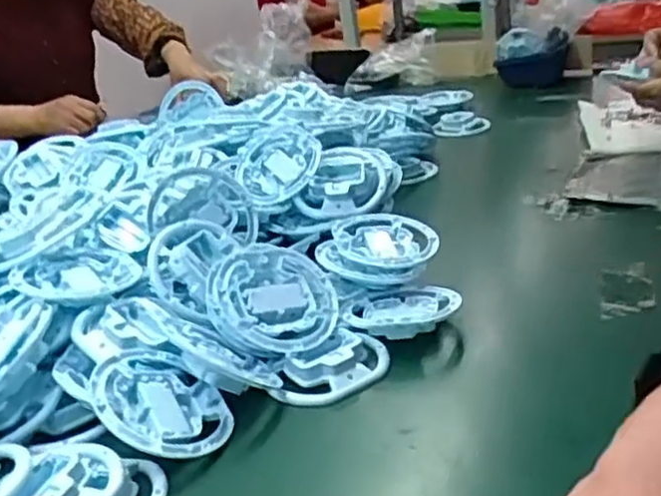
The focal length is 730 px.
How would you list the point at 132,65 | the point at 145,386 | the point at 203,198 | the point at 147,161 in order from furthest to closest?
1. the point at 132,65
2. the point at 147,161
3. the point at 203,198
4. the point at 145,386

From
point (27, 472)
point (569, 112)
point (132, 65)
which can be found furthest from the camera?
point (132, 65)

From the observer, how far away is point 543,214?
85.0cm

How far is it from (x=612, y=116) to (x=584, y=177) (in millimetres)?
261

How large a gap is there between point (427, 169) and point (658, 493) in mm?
845

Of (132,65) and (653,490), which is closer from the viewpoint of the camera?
(653,490)

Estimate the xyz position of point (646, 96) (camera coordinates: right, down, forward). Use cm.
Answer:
(40.1, -19.2, 90.2)

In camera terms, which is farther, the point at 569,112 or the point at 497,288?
the point at 569,112

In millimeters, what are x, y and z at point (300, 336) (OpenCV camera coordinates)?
(-25, 75, 625)

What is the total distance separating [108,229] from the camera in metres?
0.726

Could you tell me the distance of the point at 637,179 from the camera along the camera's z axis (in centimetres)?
88.6

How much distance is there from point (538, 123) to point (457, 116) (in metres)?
0.137

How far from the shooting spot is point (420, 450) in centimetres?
51.0

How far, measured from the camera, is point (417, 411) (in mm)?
556

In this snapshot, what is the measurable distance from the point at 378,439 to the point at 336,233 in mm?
268

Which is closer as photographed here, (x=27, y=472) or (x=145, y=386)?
(x=27, y=472)

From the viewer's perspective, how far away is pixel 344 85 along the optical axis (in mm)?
1645

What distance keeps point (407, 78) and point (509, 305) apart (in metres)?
0.896

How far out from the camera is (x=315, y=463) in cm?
50.8

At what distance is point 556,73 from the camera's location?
139.0 cm

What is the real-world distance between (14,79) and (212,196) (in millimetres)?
1103

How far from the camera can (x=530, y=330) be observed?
29.62 inches

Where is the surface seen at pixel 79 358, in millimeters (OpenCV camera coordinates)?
(-200, 88, 600)
